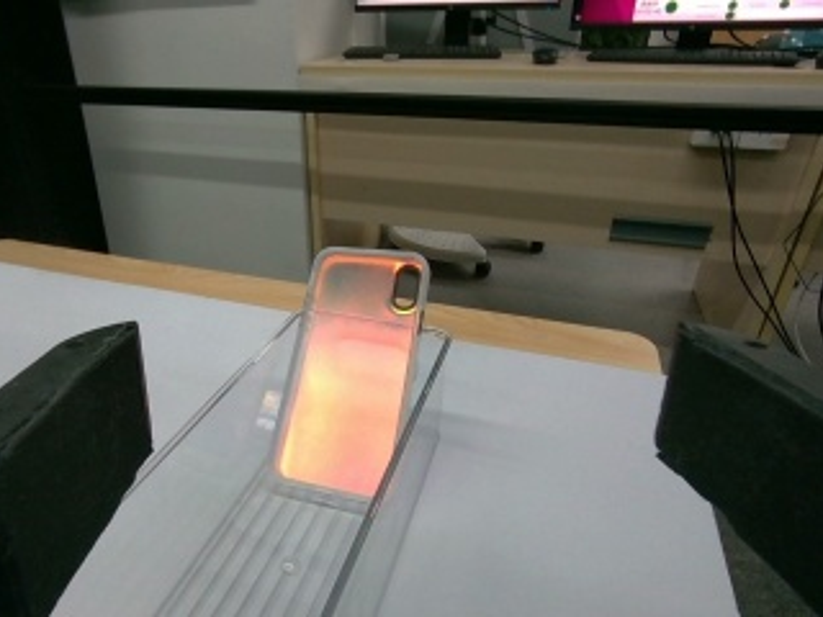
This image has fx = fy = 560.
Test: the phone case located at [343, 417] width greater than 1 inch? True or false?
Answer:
True.
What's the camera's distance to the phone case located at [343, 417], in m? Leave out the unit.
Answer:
0.32
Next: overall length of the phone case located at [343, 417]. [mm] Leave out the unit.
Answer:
144
